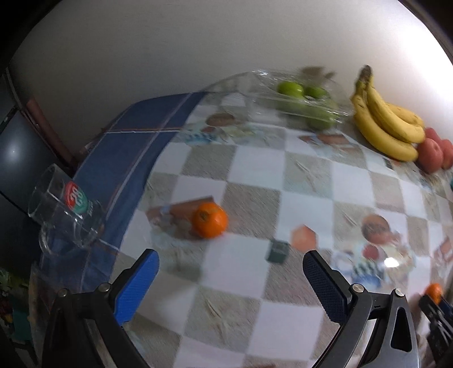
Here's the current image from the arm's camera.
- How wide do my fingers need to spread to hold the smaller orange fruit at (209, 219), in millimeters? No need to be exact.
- 35 mm.
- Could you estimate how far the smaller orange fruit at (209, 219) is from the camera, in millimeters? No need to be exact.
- 163 mm.
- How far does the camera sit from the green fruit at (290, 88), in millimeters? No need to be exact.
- 268 mm.
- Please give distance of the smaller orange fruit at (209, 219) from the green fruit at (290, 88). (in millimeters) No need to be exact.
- 286 mm.
